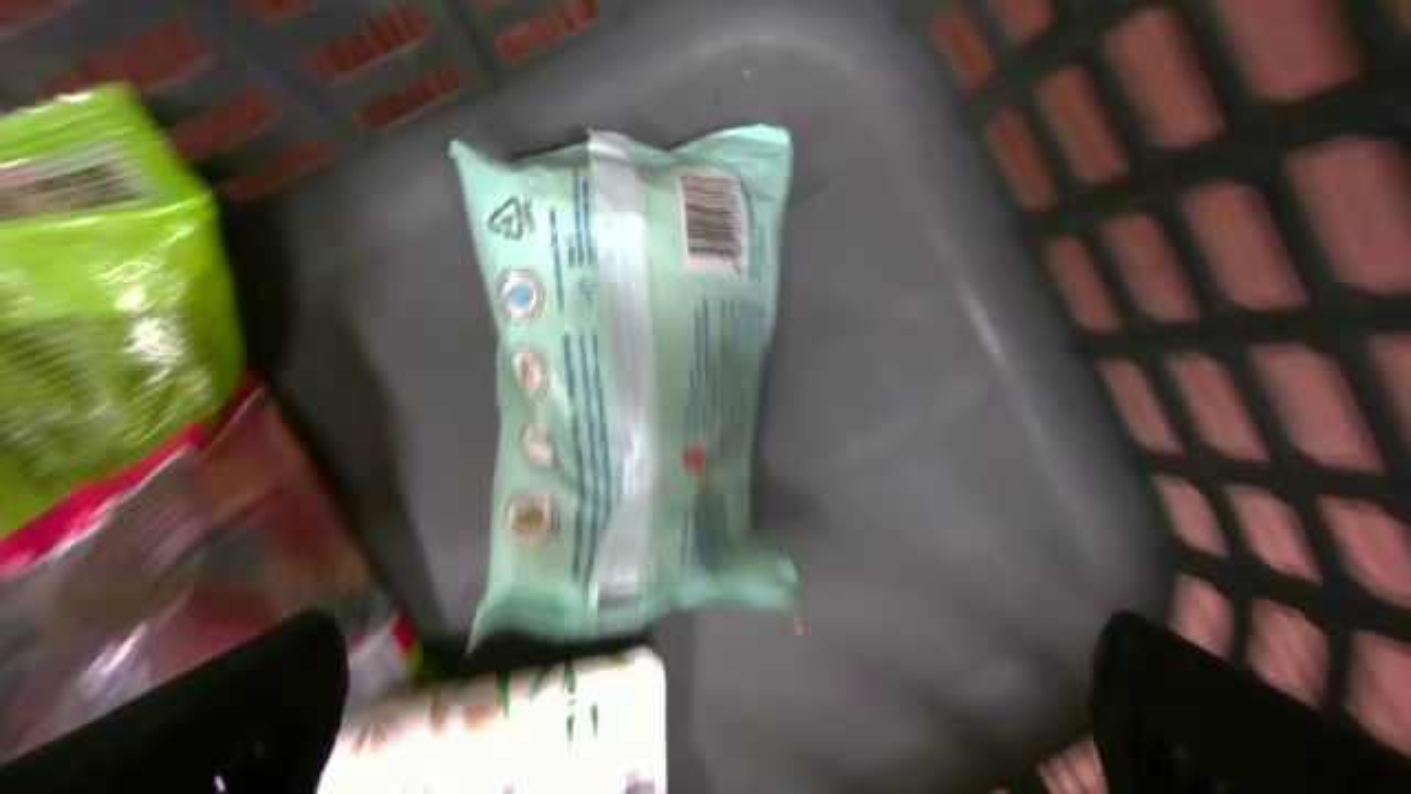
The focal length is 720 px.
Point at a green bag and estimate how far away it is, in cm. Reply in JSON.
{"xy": [120, 329], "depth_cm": 14.9}
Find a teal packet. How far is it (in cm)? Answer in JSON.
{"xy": [625, 230], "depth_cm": 16.5}
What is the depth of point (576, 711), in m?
0.18
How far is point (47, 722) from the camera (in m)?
0.15
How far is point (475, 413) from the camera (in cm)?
19.8
